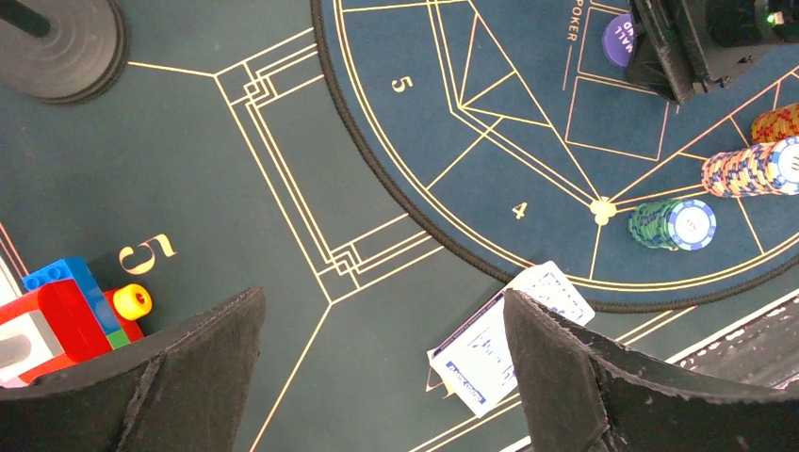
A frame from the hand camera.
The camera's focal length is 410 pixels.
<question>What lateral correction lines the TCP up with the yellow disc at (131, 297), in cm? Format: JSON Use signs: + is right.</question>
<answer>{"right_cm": -21}</answer>
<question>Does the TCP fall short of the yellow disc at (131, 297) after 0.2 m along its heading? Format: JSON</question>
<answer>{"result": false}</answer>
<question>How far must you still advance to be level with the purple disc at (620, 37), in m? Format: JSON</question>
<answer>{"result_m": 0.28}</answer>
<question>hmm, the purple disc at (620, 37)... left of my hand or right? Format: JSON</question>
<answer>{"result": "right"}</answer>
